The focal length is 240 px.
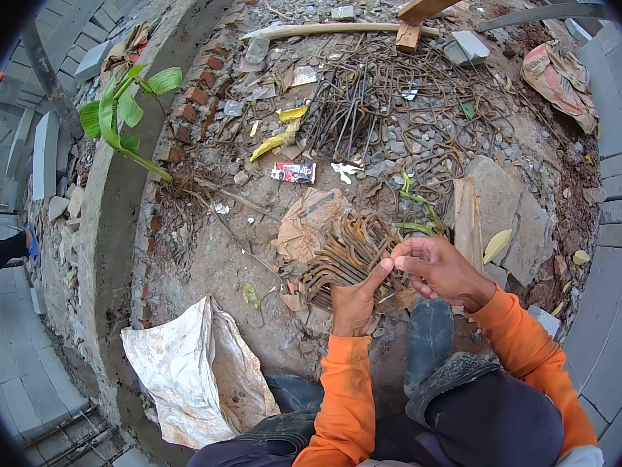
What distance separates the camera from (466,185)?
16.36 inches

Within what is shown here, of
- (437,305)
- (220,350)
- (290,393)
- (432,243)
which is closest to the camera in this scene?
(432,243)

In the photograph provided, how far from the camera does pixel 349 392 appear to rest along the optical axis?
0.995ft

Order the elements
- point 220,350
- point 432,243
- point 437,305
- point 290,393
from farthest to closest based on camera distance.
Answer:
point 220,350 → point 290,393 → point 437,305 → point 432,243

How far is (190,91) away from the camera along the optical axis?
57.7 centimetres

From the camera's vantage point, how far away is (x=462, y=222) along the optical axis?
1.431ft

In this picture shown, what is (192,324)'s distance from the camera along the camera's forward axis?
554mm

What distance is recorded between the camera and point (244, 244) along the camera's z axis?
22.61 inches

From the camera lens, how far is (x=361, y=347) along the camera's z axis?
1.072 ft

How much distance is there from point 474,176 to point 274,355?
65.1cm

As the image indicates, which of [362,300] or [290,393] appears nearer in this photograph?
[362,300]

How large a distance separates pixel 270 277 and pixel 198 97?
59.9 centimetres

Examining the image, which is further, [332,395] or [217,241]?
[217,241]

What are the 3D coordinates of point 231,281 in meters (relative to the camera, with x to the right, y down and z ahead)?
(-0.204, 0.122, 0.582)

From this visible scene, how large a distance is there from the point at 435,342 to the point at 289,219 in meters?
0.452

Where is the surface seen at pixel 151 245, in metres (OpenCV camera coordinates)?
(-0.491, 0.032, 0.616)

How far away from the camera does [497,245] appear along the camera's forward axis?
16.79 inches

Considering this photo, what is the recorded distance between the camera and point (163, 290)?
64.4 cm

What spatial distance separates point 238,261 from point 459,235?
1.720 ft

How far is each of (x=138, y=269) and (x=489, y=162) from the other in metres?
1.012

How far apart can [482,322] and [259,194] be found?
572 mm

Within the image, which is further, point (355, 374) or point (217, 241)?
point (217, 241)

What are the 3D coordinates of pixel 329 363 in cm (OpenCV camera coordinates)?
(2.6, 19.5, 32.2)
